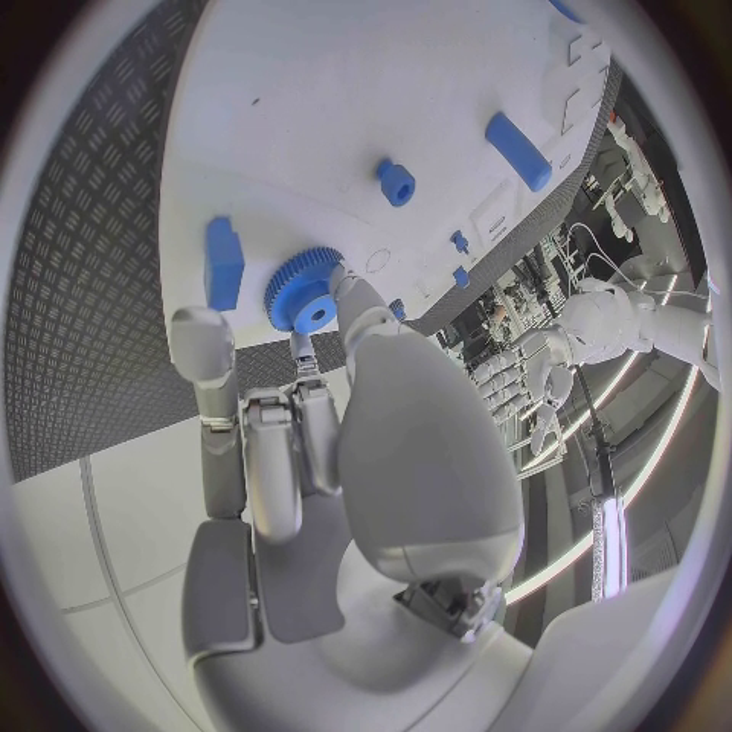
### Give me the depth of the gear. (Unit: m) Just the number.
0.117

### Give the pixel coordinates of a blue block.
x=226, y=260

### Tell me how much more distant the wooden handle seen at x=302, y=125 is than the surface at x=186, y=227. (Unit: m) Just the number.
Can't see any wooden handle

